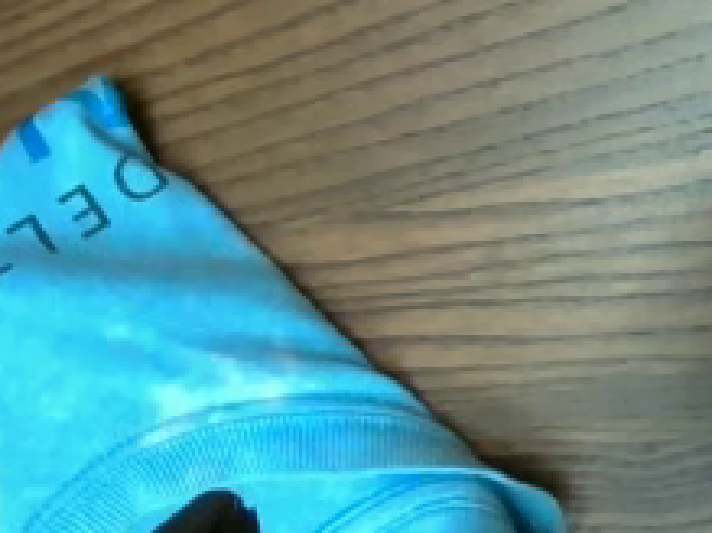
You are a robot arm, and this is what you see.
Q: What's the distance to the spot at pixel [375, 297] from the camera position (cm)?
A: That's 30.2 cm.
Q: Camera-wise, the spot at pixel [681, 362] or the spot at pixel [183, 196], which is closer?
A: Pretty sure it's the spot at pixel [681, 362].
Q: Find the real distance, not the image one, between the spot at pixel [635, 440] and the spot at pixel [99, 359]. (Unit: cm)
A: About 15.1 cm.
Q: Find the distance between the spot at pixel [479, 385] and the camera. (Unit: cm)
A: About 29.4 cm.
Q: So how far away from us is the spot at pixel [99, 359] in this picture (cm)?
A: Its depth is about 31.5 cm.
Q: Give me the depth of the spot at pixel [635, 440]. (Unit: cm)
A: Somewhere near 27.8 cm.
